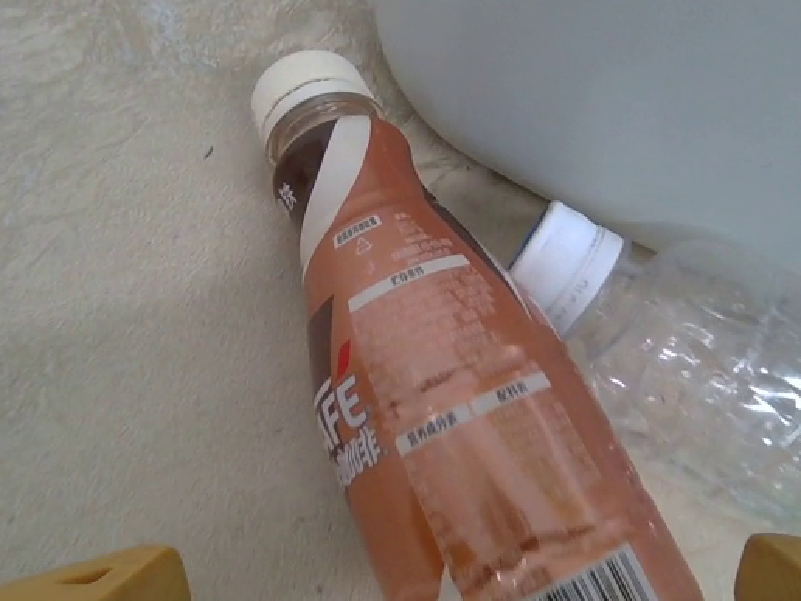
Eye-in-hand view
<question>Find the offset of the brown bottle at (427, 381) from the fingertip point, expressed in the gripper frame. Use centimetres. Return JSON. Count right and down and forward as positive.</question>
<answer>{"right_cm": -0.6, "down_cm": -1.6, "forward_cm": 3.0}</answer>
